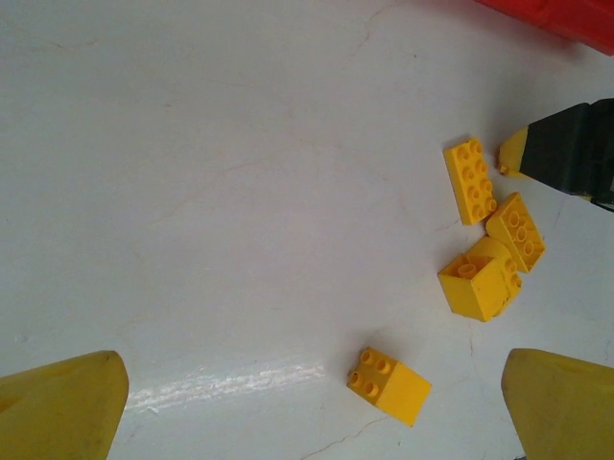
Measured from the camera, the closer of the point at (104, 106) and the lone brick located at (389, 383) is the point at (104, 106).
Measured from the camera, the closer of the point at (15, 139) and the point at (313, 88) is the point at (15, 139).
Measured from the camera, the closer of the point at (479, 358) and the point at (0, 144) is the point at (0, 144).
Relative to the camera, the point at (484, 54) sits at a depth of 12 inches.
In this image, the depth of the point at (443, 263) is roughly 12 inches.
